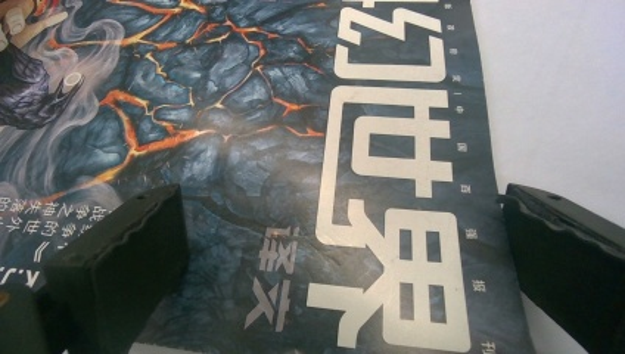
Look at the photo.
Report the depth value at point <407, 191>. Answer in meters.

0.092 meters or so.

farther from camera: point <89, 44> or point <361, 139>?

I think point <89, 44>.

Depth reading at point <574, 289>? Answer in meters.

Somewhere near 0.062 meters.

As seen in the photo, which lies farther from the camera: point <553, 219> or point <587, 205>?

Point <587, 205>, by depth.

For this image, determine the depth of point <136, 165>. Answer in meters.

Estimated at 0.105 meters.

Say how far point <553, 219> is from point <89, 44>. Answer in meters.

The distance is about 0.172 meters.

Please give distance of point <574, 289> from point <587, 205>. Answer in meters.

About 0.049 meters apart.

